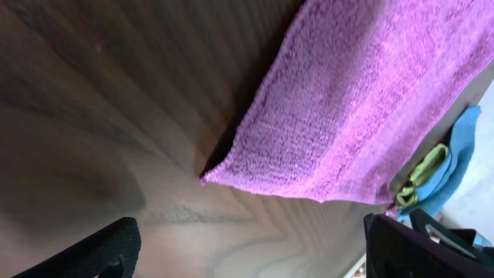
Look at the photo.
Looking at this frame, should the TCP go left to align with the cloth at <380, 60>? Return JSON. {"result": false}
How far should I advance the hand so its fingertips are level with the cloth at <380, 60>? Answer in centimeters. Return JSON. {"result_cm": 8.5}
